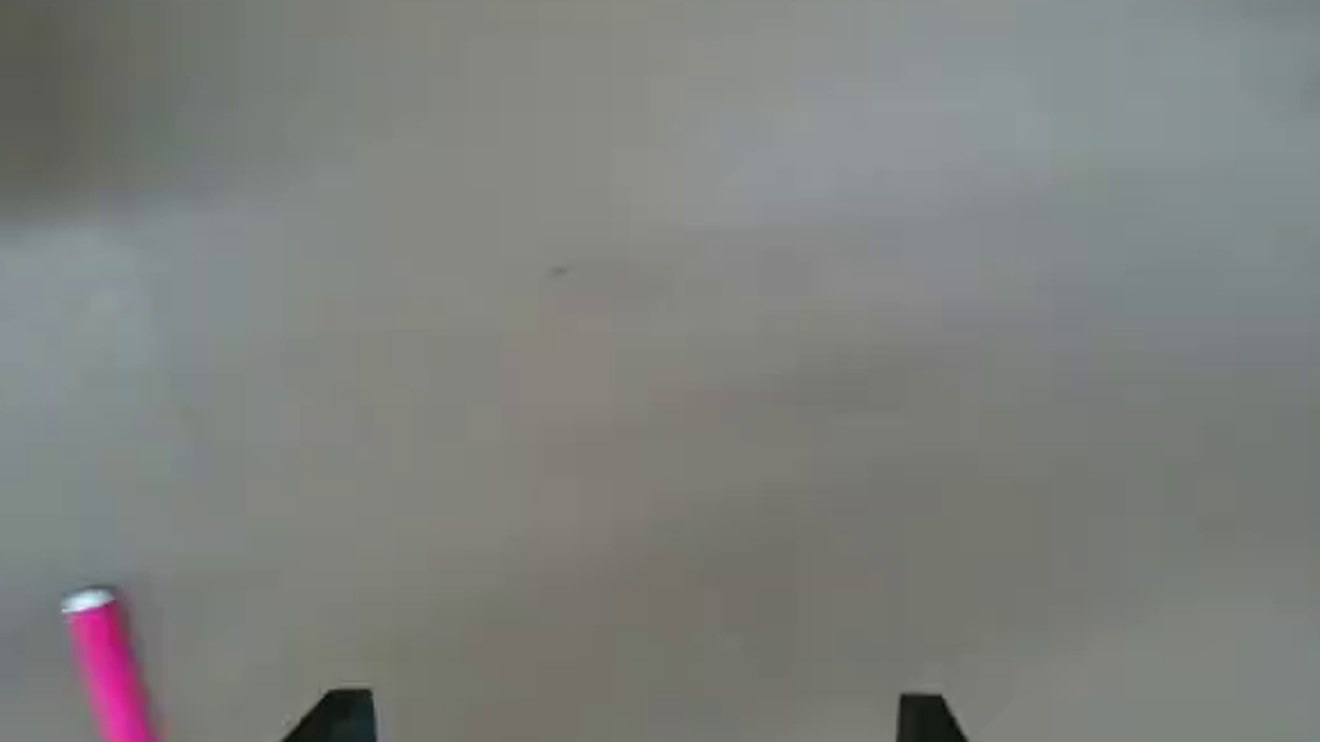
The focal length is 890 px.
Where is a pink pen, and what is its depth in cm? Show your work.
Location: (111, 692)
Edges: (90, 709), (147, 692)
Apparent size = √((147 − 90)² + (709 − 692)²) = 59 px
Physical size ≈ 2.7 cm
Distance from the camera = focal length × physical size / apparent size = 890 × 2.7 / 59 = 40.7 cm
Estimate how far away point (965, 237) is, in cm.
50.3
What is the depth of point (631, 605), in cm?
48.2
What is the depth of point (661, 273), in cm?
45.8
